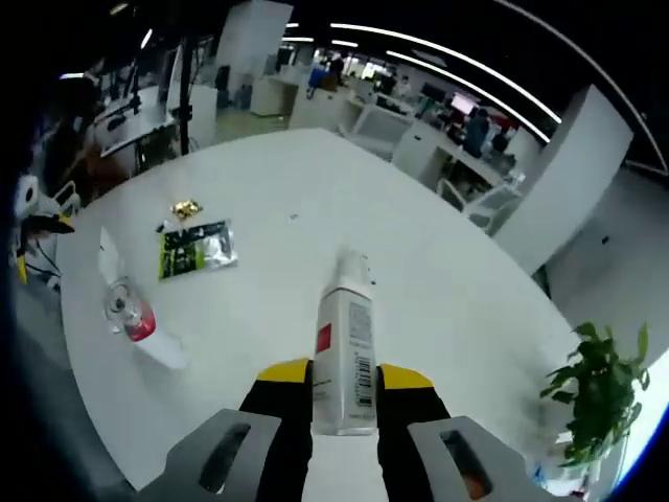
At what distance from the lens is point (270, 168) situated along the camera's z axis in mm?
582

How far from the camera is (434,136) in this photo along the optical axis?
201.1 centimetres

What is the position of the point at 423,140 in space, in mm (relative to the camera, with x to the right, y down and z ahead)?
(735, -1145, 1813)

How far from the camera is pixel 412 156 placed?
194.1 centimetres

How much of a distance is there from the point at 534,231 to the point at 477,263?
2.179m

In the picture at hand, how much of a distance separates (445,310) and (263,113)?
3.913 m

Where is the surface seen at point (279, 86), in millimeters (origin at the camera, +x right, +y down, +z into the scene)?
(-1099, -2808, 2630)

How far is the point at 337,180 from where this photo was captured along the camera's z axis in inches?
25.22

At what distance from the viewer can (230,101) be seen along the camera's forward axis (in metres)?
2.873

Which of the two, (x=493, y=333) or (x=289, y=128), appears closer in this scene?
(x=493, y=333)

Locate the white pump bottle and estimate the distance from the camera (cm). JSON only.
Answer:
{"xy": [345, 357], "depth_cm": 9.6}

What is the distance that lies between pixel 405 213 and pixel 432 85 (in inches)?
212.89

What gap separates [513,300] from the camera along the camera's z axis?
551 millimetres

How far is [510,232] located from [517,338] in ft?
7.328

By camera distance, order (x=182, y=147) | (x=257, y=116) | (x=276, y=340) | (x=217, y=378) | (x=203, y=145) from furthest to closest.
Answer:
(x=257, y=116), (x=203, y=145), (x=182, y=147), (x=276, y=340), (x=217, y=378)

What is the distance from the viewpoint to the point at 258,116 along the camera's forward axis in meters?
2.891

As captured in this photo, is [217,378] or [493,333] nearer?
[217,378]

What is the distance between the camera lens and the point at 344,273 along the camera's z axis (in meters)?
0.138
